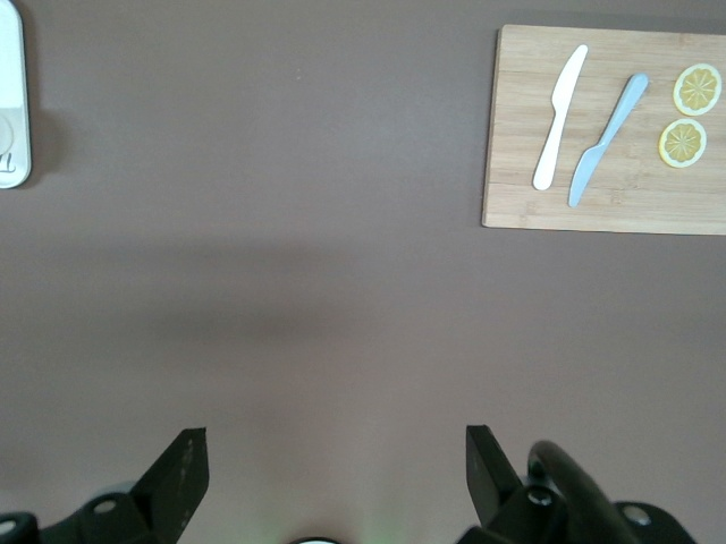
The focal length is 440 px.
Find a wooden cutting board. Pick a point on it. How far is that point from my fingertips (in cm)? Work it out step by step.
Where the fingertips would meet: at (336, 433), depth ≈ 16.4 cm
Wooden cutting board: at (636, 193), depth ≈ 55.6 cm
Ahead = object depth − fingertip depth = 55.6 − 16.4 = 39.2 cm
Right of the fingertips ≈ 35.7 cm
Down from the fingertips ≈ -16.3 cm
Straight-line distance = √(ahead² + right² + down²) = √(39.2² + 35.7² + (-16.3)²) = 55.5 cm
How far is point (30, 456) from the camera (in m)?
0.61
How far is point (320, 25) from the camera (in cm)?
51.7
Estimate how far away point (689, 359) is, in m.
0.61
